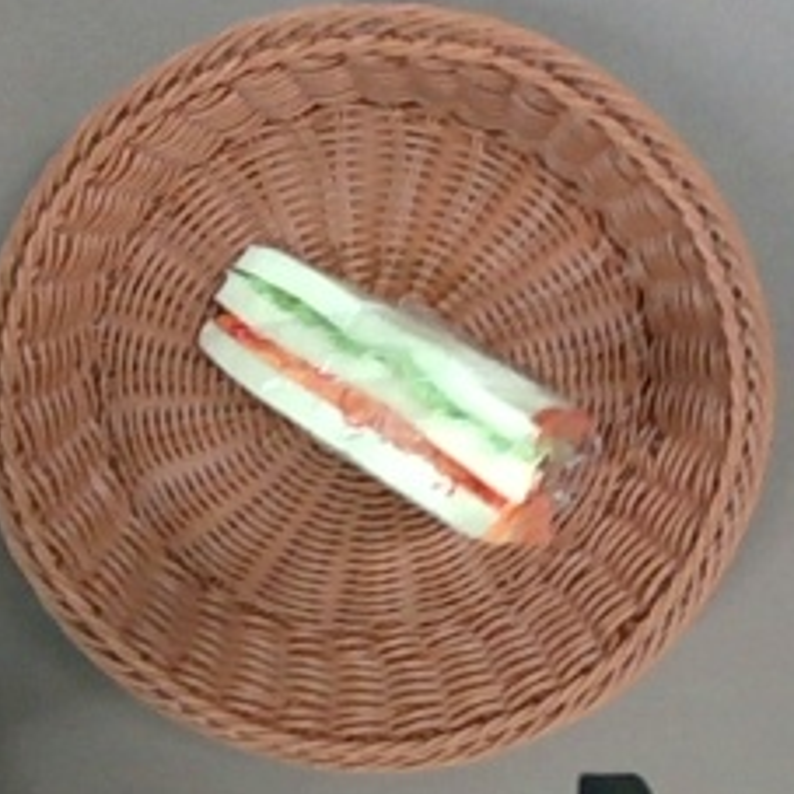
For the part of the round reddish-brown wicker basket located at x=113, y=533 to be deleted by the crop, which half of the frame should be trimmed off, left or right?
left
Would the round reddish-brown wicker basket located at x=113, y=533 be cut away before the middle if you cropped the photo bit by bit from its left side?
yes
